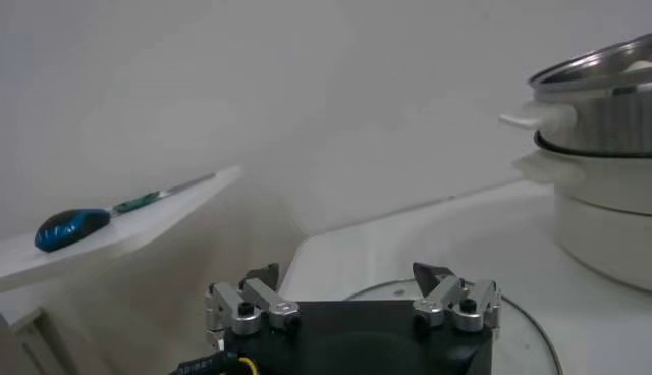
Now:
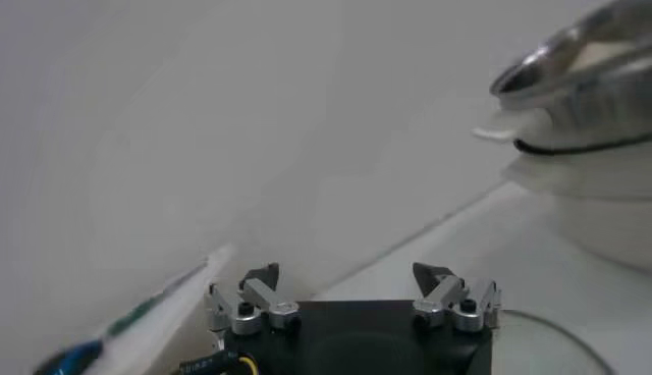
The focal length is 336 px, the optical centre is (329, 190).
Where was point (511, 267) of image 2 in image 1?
[495, 254]
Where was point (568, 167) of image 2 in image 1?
[579, 169]
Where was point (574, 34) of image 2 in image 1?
[629, 47]
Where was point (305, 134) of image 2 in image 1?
[336, 82]
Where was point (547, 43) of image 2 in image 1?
[599, 51]
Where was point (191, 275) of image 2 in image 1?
[196, 187]
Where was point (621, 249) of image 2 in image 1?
[601, 256]
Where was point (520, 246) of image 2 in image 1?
[508, 238]
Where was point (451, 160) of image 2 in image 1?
[468, 146]
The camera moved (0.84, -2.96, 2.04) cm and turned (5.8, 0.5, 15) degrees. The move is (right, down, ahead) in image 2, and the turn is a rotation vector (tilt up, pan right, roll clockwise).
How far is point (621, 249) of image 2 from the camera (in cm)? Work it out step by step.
Same point in image 1: (601, 256)
Lens distortion: small
Corrected for the turn = (601, 256) rotated by (-5.8, -0.5, -15) degrees = (612, 217)
Parallax in y = 217 - 249 = -32 px
Pixels from centre = 217 - 190 = 27 px
Depth = (focal length × move down - pixels from centre × move ahead) / parallax = (336 × (-2.96) - 27 × 2.04) / (-32) = (-994.56 - 55.08) / (-32) = -1049.64 / (-32) = 32.8 cm
